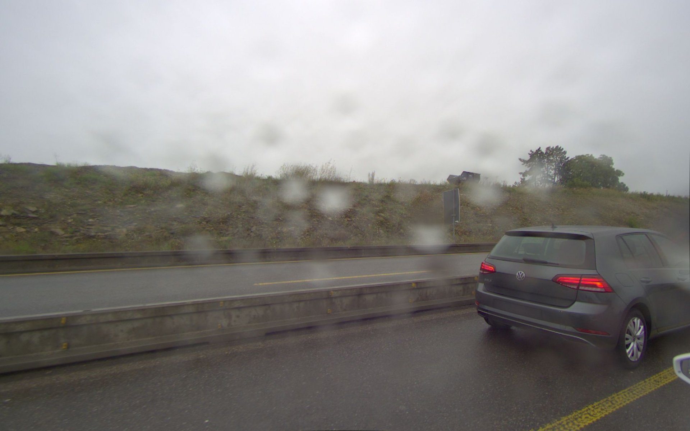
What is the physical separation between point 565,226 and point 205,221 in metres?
32.9

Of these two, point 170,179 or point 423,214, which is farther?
point 423,214

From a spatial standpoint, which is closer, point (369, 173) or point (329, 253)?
point (329, 253)

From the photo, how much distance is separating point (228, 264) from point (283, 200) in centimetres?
1216

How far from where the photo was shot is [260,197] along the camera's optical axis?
22.4 meters

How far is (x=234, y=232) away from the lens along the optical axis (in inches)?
694

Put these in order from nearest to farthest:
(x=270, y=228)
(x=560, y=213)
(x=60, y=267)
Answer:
(x=60, y=267) → (x=270, y=228) → (x=560, y=213)

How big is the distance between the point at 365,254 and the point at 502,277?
1017 centimetres

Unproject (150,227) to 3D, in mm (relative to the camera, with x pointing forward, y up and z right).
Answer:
(16270, -429, -9084)

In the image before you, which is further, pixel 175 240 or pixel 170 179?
pixel 170 179

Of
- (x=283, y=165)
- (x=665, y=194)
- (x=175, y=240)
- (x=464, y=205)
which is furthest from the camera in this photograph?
(x=665, y=194)

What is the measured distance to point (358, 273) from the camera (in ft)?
30.9

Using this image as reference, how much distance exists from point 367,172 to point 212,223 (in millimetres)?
17103

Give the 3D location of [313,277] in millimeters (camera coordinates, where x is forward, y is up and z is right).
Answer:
(8729, -1402, -848)

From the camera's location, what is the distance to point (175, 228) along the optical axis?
16963 millimetres

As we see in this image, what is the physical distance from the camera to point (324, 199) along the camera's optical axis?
24652 mm

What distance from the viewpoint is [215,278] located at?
834 centimetres

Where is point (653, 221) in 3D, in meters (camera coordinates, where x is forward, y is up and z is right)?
(44.68, -0.42, 38.58)

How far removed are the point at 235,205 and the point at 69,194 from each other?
7866mm

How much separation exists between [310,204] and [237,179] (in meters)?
5.24

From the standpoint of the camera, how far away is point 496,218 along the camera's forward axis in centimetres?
3103

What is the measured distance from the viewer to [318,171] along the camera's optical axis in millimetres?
27604

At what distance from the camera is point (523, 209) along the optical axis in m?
34.9
